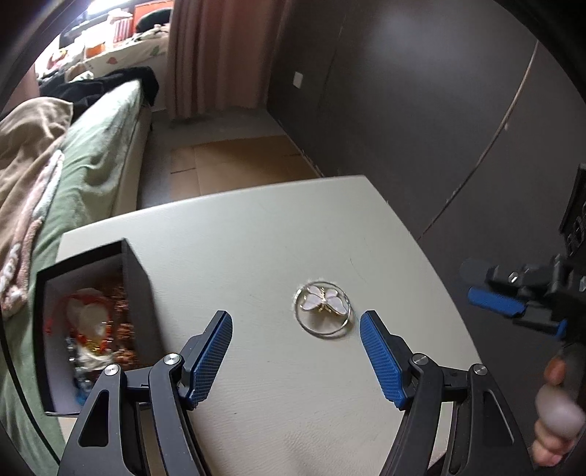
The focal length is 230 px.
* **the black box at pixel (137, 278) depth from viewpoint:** 13.5 cm
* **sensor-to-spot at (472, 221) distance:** 43.6 cm
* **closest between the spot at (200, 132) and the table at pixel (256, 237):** the table at pixel (256, 237)
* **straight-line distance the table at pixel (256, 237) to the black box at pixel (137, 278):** 12.0 cm
